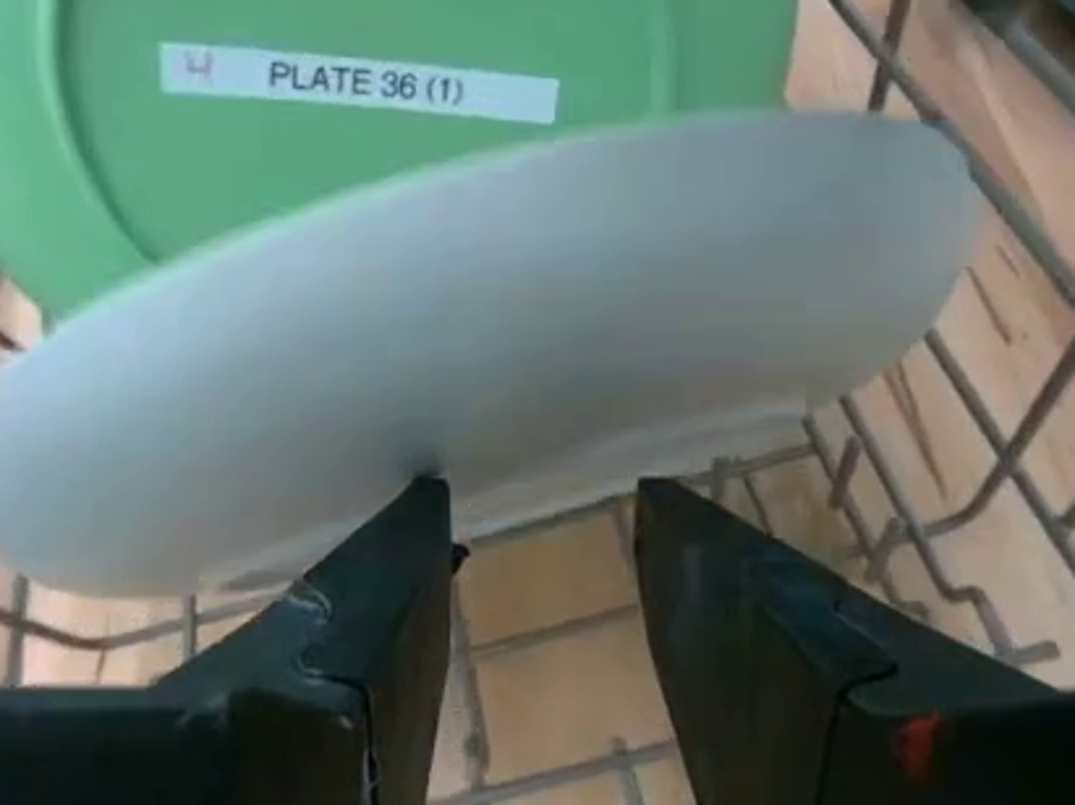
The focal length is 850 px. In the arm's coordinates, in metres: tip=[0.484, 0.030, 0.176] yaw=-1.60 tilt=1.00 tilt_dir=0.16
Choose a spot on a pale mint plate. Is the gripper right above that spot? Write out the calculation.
Pale mint plate: pixel (472, 320)
Going straight down, the gripper lands at: (680, 769)
Gap right in the image ≈ -0.001 m
Gap up in the image ≈ 0.007 m
Image right, in the arm's axes = (cos(yaw), sin(yaw)) = (cos(-1.60), sin(-1.60)) = (-0.029, -1.000)
Image up, in the arm's axes = (-sin(yaw), cos(yaw)) = (1.000, -0.029)
Move = gap right × image right + gap up × image up = -0.001 × (-0.029, -1.000) + 0.007 × (1.000, -0.029) = (0.007, 0.001) m
New position = tip + move = (0.484, 0.030) + (0.007, 0.001) = (0.491, 0.031) m
Length of the move = √(0.007² + 0.001²) = 0.007 m
Lined up (within 0.02 m)? 0.007 < 0.02, so yes
